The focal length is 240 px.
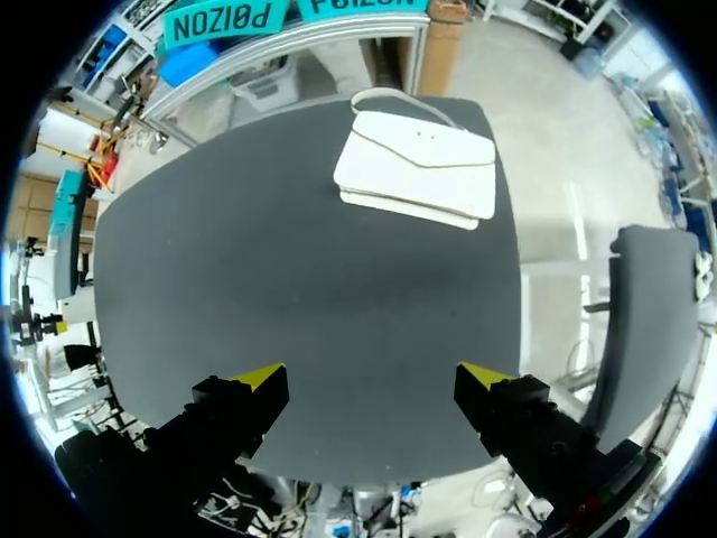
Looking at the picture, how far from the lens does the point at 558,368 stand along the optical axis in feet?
3.194

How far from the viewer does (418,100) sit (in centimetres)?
30.9

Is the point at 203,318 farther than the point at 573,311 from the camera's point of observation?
No

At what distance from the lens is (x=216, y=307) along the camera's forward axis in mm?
337

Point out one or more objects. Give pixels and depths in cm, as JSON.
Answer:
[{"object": "bag", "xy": [420, 170], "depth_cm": 25.8}]

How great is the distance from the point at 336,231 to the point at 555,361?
1.366 meters

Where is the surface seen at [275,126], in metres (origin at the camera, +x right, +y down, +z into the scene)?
(-0.170, -0.268, 0.330)

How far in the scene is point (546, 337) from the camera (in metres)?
0.981

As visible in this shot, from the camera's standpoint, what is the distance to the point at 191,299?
34.1 centimetres

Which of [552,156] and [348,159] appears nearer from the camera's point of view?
[348,159]

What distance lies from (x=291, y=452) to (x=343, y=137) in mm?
547

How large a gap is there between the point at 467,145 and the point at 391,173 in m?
0.114

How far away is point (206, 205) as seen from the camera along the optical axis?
1.109ft

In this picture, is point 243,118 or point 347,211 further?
point 243,118

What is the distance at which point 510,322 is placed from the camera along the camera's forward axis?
30.8cm

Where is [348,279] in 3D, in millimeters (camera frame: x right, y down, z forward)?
(-31, 2, 323)

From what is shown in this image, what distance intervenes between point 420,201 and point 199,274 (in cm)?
37.5

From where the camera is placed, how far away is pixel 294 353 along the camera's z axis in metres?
0.328
